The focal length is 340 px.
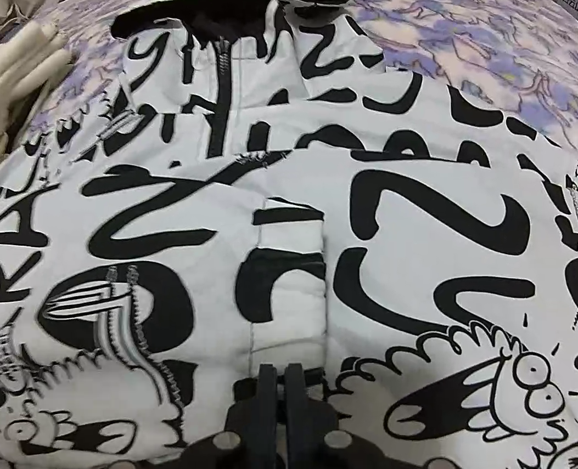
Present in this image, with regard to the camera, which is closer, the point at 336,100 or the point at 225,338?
the point at 225,338

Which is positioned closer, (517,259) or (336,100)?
(517,259)

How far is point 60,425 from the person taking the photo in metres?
0.12

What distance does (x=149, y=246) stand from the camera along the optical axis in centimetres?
16.3

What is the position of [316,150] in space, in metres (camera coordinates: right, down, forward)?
(0.017, -0.054, 0.208)

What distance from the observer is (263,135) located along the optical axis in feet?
0.75

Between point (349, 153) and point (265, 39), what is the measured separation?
0.474 ft

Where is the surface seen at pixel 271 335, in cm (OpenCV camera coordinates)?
(-0.7, 4.1, 13.0)

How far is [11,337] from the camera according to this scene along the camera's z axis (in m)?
0.14

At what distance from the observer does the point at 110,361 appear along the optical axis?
0.427 ft

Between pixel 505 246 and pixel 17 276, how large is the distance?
12.60 inches

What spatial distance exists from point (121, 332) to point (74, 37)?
59.6 centimetres

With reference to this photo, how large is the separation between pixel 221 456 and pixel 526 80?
40.1 cm

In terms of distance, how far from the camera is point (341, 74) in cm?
25.2

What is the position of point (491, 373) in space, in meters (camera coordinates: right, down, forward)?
(0.096, 0.060, 0.126)

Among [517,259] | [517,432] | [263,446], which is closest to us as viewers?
[263,446]

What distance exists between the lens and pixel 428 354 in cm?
13.6

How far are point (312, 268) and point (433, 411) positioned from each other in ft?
0.28

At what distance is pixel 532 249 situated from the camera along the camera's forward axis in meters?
0.16

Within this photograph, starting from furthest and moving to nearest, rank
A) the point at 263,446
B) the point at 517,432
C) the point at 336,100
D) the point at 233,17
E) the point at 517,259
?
the point at 233,17
the point at 336,100
the point at 517,259
the point at 517,432
the point at 263,446

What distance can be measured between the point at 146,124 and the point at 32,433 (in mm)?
236

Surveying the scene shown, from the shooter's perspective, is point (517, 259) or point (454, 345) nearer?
point (454, 345)

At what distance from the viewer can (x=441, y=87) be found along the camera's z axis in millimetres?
240
